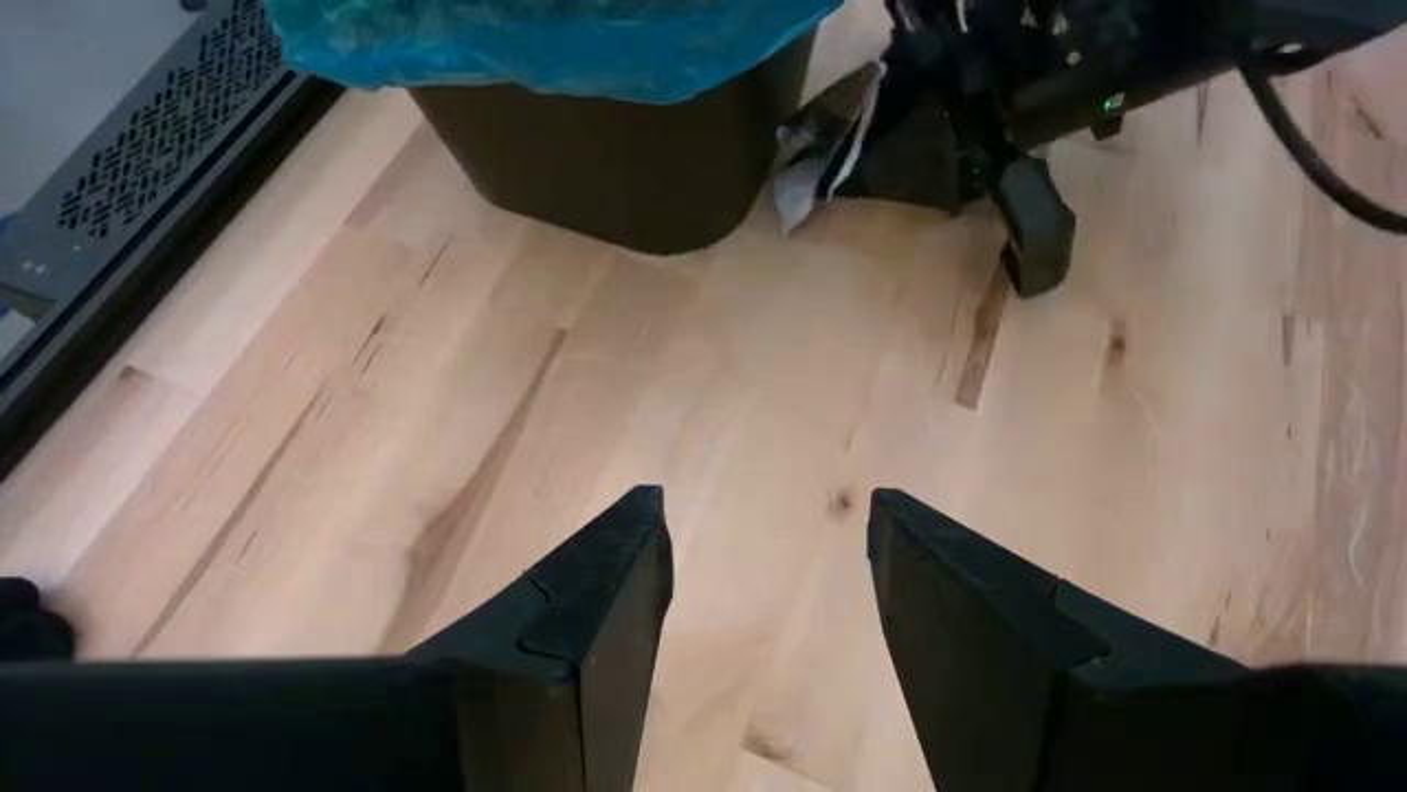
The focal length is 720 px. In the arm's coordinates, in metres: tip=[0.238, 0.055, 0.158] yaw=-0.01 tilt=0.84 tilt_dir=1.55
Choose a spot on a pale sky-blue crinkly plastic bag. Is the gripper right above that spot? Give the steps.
Pale sky-blue crinkly plastic bag: pixel (638, 51)
Going straight down, the gripper lands at: (734, 674)
Gap right in the image ≈ -0.028 m
Gap up in the image ≈ 0.139 m
Image right, in the arm's axes = (cos(yaw), sin(yaw)) = (cos(-0.01), sin(-0.01)) = (1.000, -0.010)
Image up, in the arm's axes = (-sin(yaw), cos(yaw)) = (0.010, 1.000)
Move = gap right × image right + gap up × image up = -0.028 × (1.000, -0.010) + 0.139 × (0.010, 1.000) = (-0.027, 0.139) m
New position = tip + move = (0.238, 0.055) + (-0.027, 0.139) = (0.211, 0.194) m
Distance to move = √((-0.027)² + 0.139²) = 0.142 m
Lined up (within 0.02 m)? 0.142 ≥ 0.02, so no
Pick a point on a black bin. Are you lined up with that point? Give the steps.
Black bin: pixel (643, 174)
Going straight down, the gripper lands at: (734, 674)
Gap right in the image ≈ -0.035 m
Gap up in the image ≈ 0.178 m
Image right, in the arm's axes = (cos(yaw), sin(yaw)) = (cos(-0.01), sin(-0.01)) = (1.000, -0.010)
Image up, in the arm's axes = (-sin(yaw), cos(yaw)) = (0.010, 1.000)
Move = gap right × image right + gap up × image up = -0.035 × (1.000, -0.010) + 0.178 × (0.010, 1.000) = (-0.033, 0.178) m
New position = tip + move = (0.238, 0.055) + (-0.033, 0.178) = (0.205, 0.233) m
Distance to move = √((-0.033)² + 0.178²) = 0.181 m
Lined up (within 0.02 m)? 0.181 ≥ 0.02, so no
